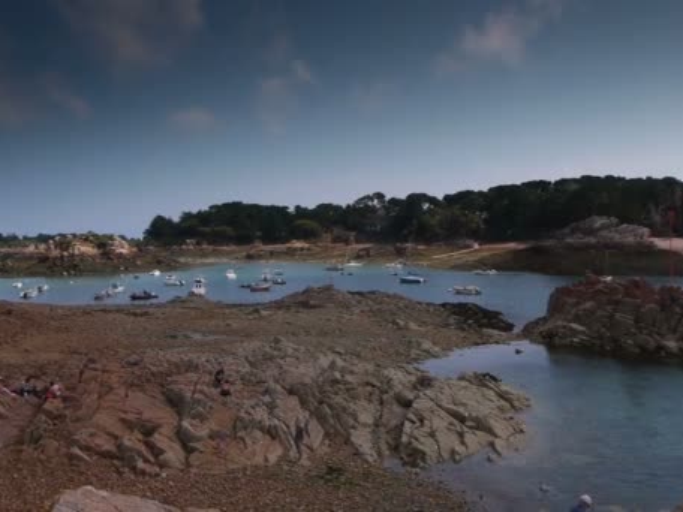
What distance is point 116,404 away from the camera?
25.2 m

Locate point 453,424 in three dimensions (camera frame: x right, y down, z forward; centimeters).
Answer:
(526, 794, 2956)

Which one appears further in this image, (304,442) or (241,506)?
(304,442)

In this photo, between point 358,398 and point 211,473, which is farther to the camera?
point 358,398

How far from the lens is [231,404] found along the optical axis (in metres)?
27.1

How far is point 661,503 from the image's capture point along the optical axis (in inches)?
894

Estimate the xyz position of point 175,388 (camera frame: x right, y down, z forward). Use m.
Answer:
(-6.87, 5.54, 26.93)

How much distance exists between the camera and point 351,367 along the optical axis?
116ft

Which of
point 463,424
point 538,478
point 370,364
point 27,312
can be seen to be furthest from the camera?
point 27,312

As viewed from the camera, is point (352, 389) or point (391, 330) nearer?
point (352, 389)

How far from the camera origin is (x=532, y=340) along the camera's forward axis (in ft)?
184

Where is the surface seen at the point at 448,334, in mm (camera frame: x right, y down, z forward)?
(9575, 7035, 56061)

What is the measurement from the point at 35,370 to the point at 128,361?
3.76 m

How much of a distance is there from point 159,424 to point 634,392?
29.1m

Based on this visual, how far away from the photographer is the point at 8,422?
23160 millimetres

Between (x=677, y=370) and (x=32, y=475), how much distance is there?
42.2 meters

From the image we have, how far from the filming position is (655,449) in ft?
92.8

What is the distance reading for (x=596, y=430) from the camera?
31.0m

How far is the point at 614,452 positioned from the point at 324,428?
13090 mm

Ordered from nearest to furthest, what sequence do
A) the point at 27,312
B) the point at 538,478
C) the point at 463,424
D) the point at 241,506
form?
the point at 241,506
the point at 538,478
the point at 463,424
the point at 27,312

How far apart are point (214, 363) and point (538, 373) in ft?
78.4

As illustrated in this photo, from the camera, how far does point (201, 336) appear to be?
44.6m

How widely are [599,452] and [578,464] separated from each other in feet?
6.84
